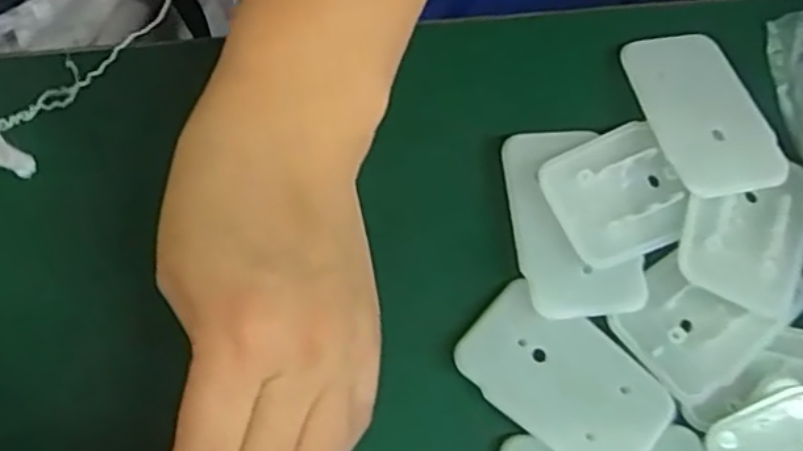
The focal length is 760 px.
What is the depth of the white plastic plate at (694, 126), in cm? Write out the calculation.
Opposite edges: (652, 39), (749, 191)
Real size ≈ 6.5 cm
Apparent size = √((749 − 652)² + (191 − 39)²) = 180 px
Depth = focal length × real size ÷ apparent size = 760 × 6.5 ÷ 180 = 27.4 cm
